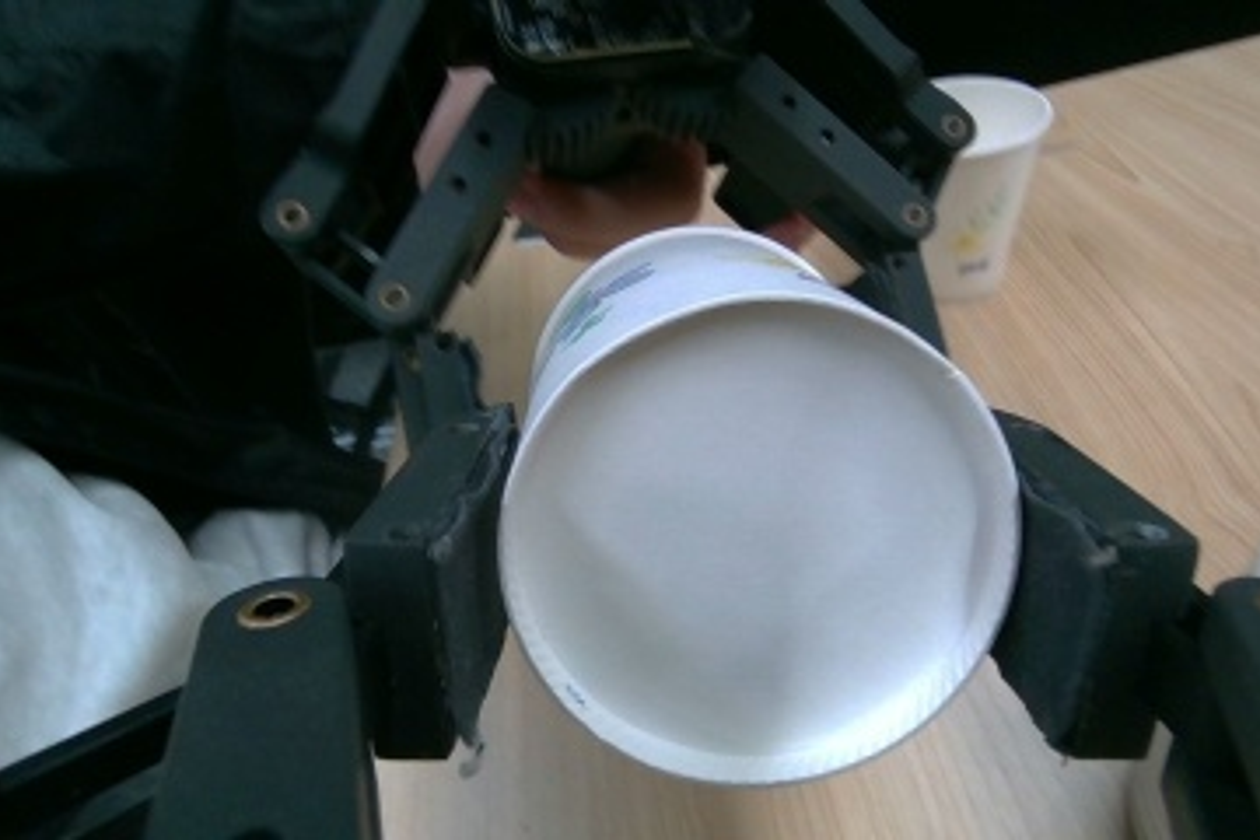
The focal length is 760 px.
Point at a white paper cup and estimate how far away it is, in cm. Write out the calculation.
Pixel: (761, 498)
Endpoints: (520, 458), (1014, 575)
Size in the image = sqrt((1014 - 520)**2 + (575 - 458)**2) = 508 px
Real size ~ 5.2 cm
Distance from the camera = focal length * real size / size in the image = 760 * 5.2 / 508 = 7.8 cm
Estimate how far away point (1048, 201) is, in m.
0.404
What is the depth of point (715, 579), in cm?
7.9
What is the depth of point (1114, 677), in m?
0.072
